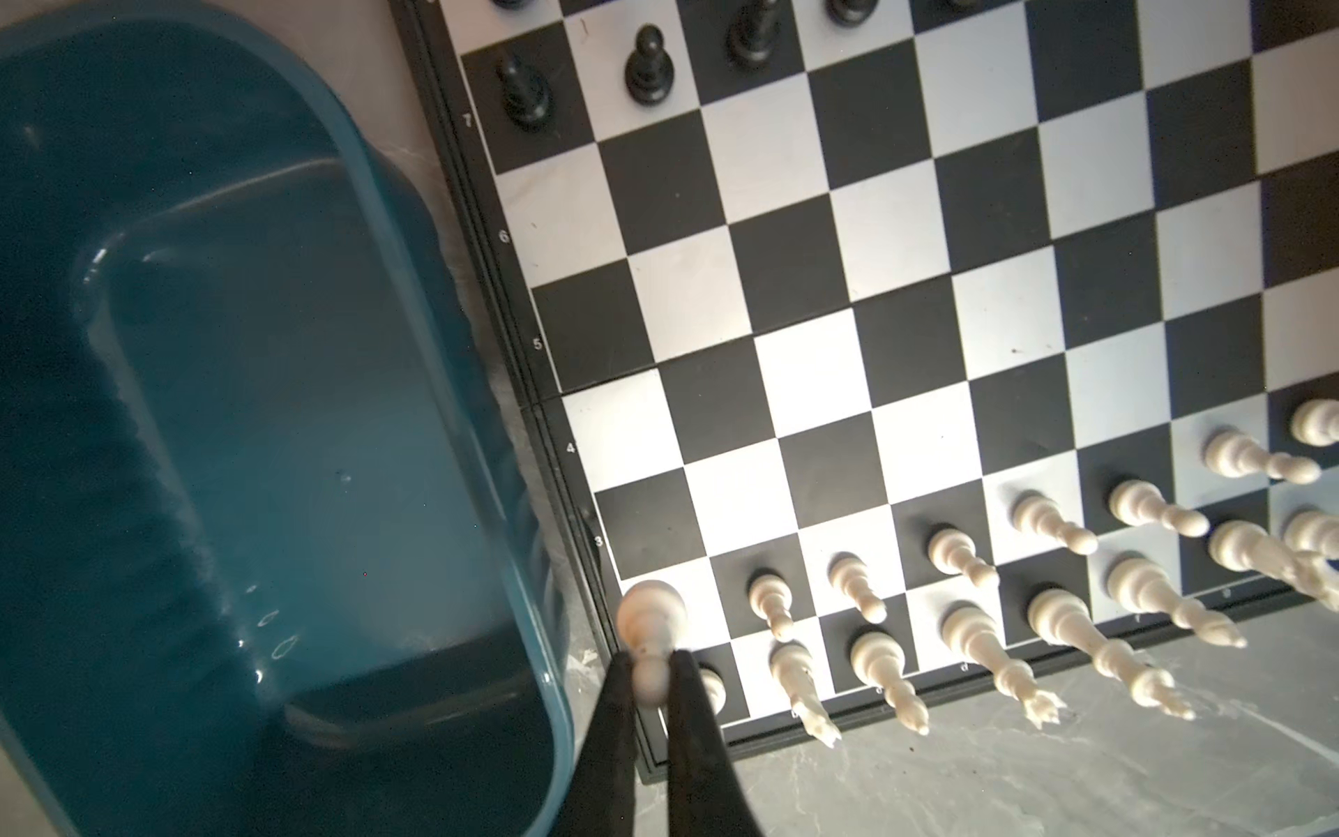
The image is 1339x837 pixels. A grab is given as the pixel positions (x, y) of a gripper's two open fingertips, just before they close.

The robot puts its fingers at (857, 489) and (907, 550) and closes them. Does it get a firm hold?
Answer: No

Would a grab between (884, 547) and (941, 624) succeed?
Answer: No

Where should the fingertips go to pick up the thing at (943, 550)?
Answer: [[939, 605], [974, 496]]

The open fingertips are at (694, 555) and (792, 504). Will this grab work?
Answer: No

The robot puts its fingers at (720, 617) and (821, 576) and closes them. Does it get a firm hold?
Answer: Yes

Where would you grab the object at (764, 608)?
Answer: [[721, 619], [820, 576]]

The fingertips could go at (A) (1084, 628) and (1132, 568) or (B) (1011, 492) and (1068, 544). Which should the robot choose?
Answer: B

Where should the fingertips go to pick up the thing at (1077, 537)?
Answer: [[990, 478], [1087, 559]]

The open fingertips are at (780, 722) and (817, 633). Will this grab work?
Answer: Yes

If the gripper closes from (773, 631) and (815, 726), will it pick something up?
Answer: Yes

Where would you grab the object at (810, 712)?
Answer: [[778, 711], [817, 640]]

